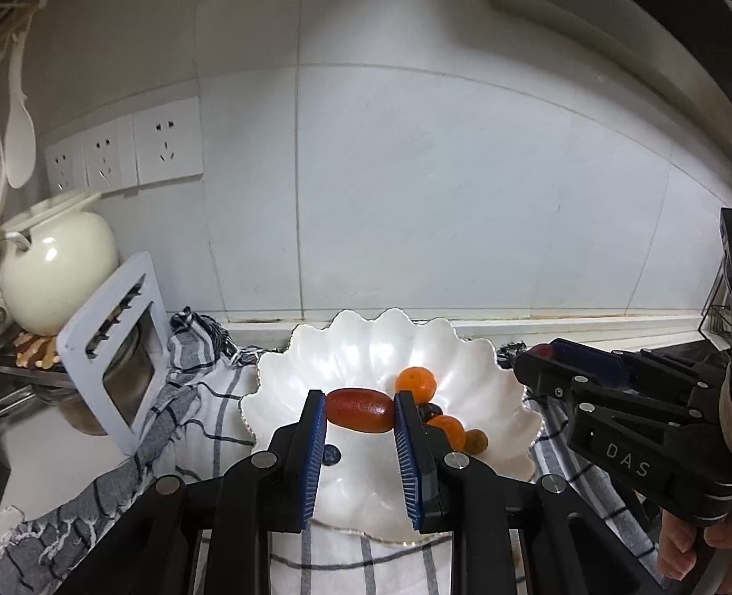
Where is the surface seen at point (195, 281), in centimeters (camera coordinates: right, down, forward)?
(-22.1, -2.3, 38.0)

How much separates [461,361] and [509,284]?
0.14 metres

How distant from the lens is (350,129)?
0.31 meters

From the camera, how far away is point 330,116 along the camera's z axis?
301mm

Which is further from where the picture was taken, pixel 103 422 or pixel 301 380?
pixel 301 380

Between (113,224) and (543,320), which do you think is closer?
(113,224)

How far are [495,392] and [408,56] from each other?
1.241 ft

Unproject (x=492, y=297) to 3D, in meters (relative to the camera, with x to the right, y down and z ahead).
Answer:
(0.181, -0.002, 0.439)

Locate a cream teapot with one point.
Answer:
(55, 270)

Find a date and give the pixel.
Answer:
(361, 411)

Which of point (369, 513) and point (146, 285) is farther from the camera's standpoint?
point (146, 285)

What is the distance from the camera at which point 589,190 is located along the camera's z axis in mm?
361

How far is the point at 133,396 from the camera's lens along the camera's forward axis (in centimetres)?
29.7

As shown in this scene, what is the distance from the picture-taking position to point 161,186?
1.019ft

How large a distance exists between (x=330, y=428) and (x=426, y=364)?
0.15 metres

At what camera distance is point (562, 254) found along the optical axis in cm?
41.1

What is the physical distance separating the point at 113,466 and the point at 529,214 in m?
0.59

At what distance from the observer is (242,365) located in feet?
1.29

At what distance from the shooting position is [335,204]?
13.89 inches

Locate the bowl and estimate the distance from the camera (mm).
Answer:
(495, 380), 339 mm
